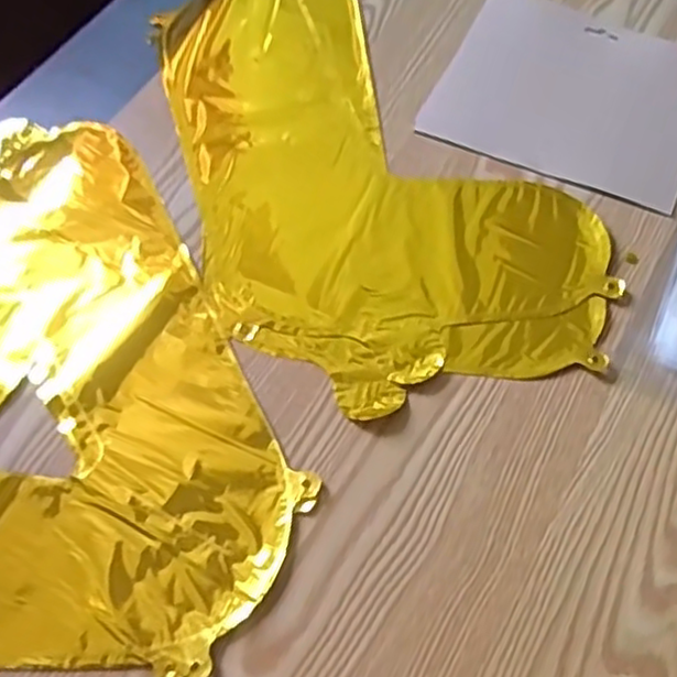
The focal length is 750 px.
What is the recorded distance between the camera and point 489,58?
59.8cm

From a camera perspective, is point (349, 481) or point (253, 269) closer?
point (349, 481)

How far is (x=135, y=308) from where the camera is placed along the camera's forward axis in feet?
1.646

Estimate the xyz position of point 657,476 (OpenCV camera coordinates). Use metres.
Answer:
(0.184, 0.079, 0.407)

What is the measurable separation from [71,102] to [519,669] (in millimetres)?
551

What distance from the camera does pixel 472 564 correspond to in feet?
1.283

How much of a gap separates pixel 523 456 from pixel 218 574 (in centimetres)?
18.1

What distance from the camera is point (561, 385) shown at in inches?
17.34

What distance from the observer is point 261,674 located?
376mm

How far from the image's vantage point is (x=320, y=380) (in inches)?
18.10

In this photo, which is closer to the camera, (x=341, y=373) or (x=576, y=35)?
(x=341, y=373)

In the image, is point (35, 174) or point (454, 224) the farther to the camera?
point (35, 174)

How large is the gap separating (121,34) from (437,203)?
0.320 meters

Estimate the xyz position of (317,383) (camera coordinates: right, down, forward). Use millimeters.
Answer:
(-11, 28, 458)

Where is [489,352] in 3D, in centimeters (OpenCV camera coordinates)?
(9.5, 0.9, 45.8)

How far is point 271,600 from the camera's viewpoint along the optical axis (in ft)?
1.289

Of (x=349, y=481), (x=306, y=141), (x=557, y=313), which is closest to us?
(x=349, y=481)

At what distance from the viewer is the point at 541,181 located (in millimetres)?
530

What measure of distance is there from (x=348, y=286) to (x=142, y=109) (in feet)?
0.748

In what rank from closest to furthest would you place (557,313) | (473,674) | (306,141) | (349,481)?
(473,674) → (349,481) → (557,313) → (306,141)

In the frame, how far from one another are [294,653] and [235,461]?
11.2cm

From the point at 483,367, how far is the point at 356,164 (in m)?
0.187

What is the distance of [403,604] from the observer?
0.384 meters
